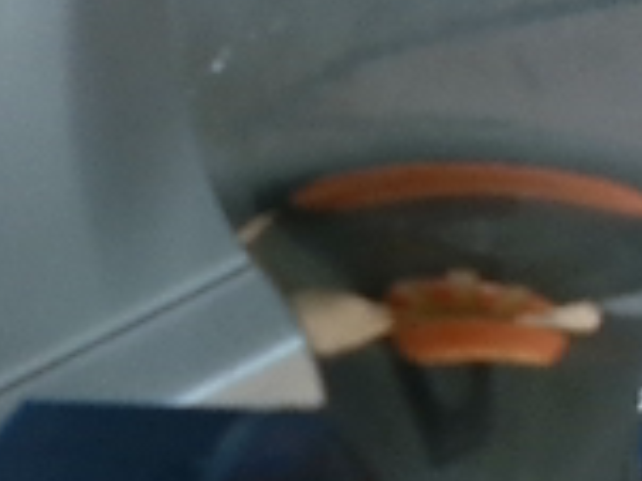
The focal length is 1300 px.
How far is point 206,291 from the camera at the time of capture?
120 millimetres

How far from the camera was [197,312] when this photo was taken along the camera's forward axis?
0.119m

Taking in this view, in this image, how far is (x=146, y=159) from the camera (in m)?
0.121

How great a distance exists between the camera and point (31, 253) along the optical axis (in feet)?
0.390

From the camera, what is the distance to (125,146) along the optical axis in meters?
0.121

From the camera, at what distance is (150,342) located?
0.389 ft

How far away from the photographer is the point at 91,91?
0.122 metres

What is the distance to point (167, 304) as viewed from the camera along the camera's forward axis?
0.119 m
